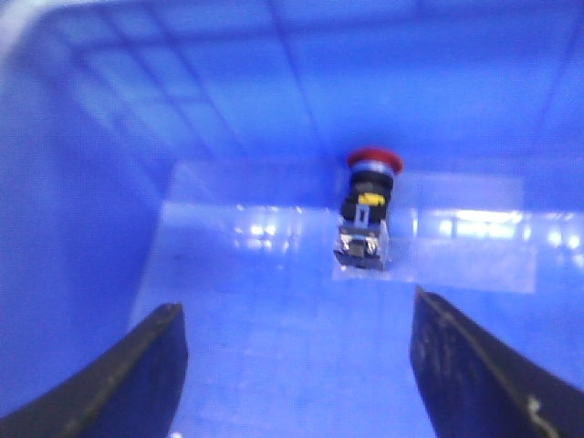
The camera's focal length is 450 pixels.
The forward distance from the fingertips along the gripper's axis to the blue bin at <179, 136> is 24.0cm.
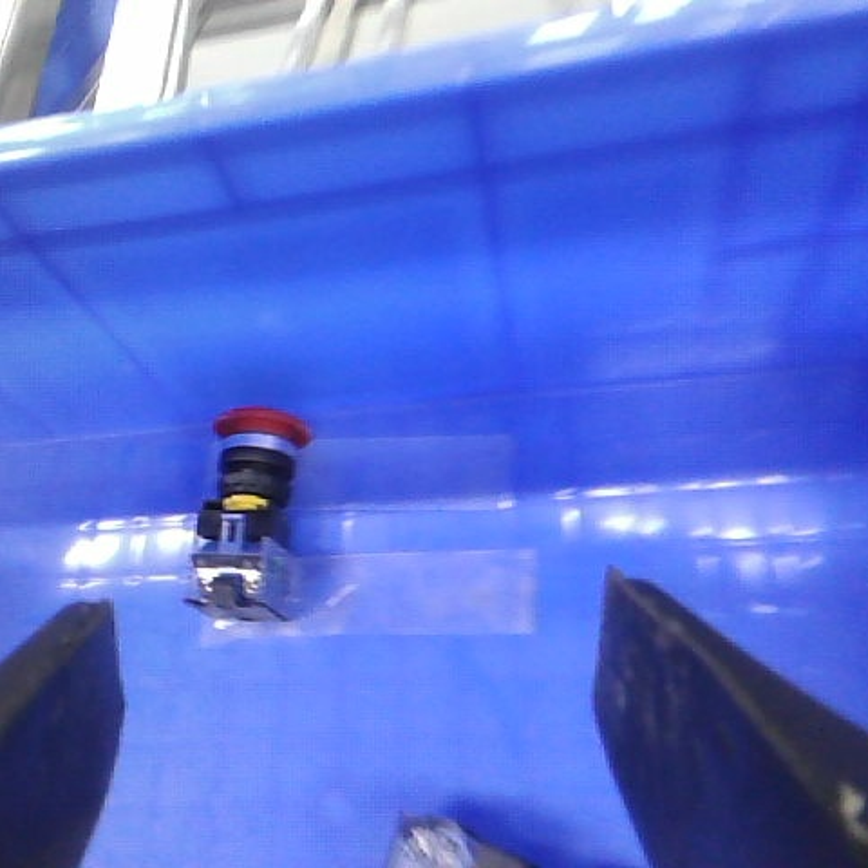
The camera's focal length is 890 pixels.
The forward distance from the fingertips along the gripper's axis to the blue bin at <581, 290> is 18.6cm.
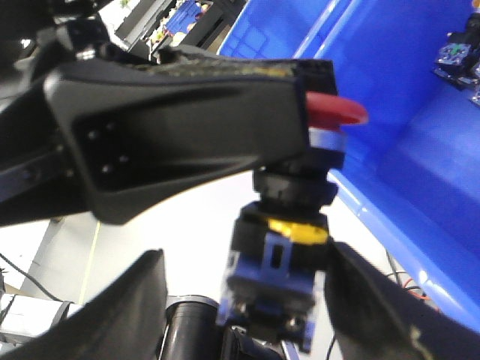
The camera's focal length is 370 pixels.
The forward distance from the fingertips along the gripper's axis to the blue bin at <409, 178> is 31.8cm.
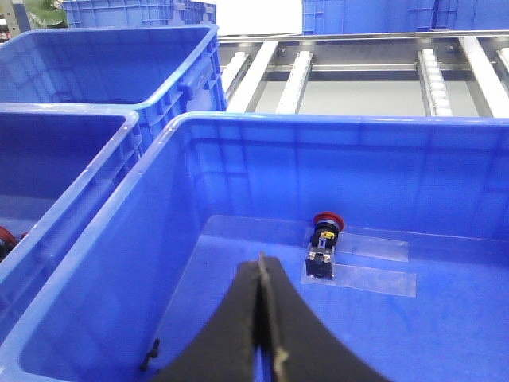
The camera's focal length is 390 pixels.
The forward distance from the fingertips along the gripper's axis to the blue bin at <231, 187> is 38.2cm.
